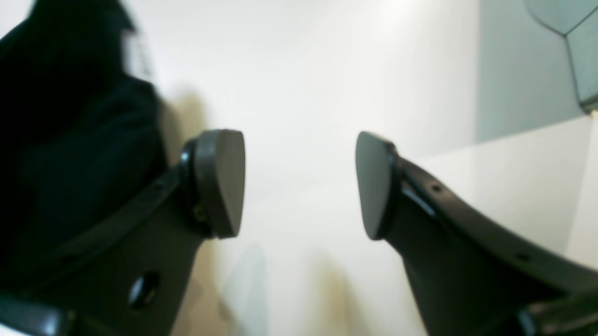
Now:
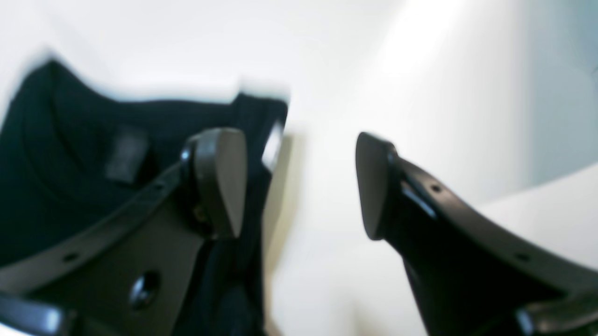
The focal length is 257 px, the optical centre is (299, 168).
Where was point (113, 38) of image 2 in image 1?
out of view
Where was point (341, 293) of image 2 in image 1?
[280, 242]
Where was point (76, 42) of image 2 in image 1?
out of view
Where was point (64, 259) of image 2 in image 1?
on the gripper
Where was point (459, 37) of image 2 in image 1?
out of view
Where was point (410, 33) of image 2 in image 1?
out of view
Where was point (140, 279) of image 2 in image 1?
on the gripper
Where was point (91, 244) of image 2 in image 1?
on the gripper
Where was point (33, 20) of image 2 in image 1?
out of view
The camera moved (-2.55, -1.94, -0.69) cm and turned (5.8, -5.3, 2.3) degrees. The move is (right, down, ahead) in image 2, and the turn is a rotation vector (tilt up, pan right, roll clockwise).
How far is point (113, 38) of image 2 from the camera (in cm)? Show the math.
Same point in image 1: out of view, so can't triangulate
Depth ~ 25.6 cm
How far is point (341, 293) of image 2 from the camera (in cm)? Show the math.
Same point in image 1: (280, 242)
Lens distortion: small
Without the rotation = (280, 242) rotated by (-5.8, 5.3, -2.3) degrees = (307, 271)
Disparity in x = 307 - 341 = -34 px
Pixels from centre = 307 - 299 = 8 px
Depth = (focal length * move right - pixels from centre * move ahead) / disparity = (257 * (-2.55) - 8 * (-0.69)) / (-34) = (-655.35 - (-5.52)) / (-34) = -649.83 / (-34) = 19.1 cm
